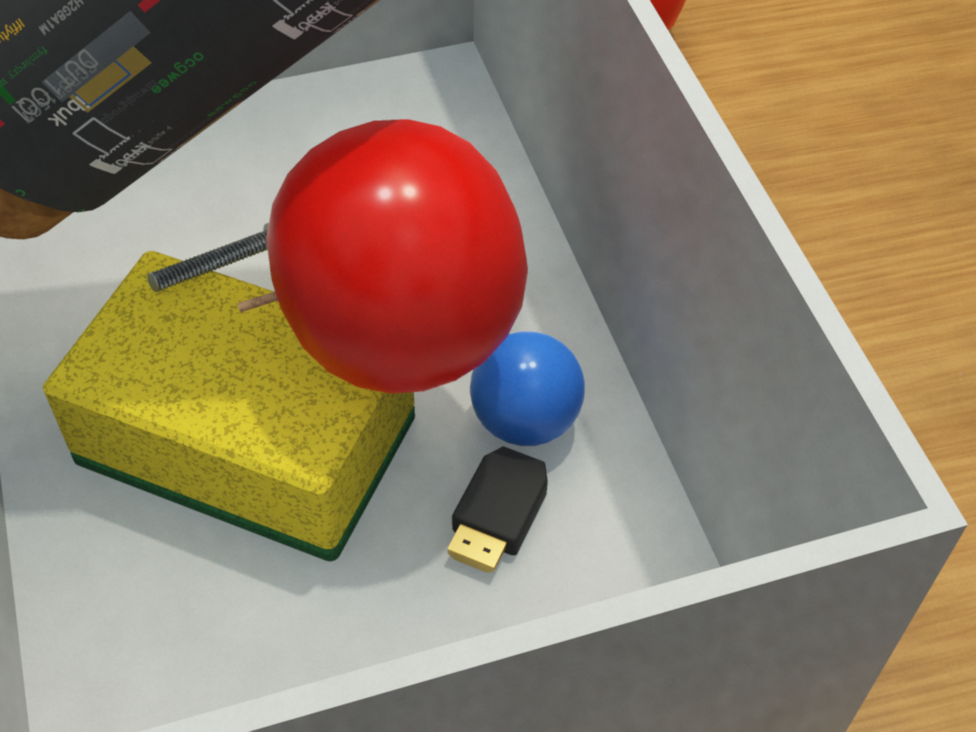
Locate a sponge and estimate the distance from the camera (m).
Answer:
(224, 411), 0.358 m

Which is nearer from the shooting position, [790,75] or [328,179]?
[328,179]

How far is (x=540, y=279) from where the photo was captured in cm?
43.9

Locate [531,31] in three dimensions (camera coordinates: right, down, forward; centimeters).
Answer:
(1.4, -10.8, 43.2)

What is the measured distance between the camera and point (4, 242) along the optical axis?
1.462ft

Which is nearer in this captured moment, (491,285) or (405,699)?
(405,699)

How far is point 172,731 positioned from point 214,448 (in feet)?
0.444

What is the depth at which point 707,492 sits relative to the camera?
0.372 meters

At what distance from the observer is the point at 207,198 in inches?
18.08

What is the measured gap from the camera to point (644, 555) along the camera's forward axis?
378 mm

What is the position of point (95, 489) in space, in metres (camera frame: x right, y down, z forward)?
(-0.114, 0.036, 0.389)

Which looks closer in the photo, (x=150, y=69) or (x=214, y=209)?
(x=150, y=69)

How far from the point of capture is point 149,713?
0.348 metres

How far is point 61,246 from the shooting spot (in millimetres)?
445

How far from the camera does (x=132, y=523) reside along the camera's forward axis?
0.382 metres

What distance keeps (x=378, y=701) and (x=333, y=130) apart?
0.950 ft

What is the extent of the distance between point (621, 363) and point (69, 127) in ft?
0.609

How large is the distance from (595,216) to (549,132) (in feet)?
0.142

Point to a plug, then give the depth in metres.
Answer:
(498,508), 0.376 metres
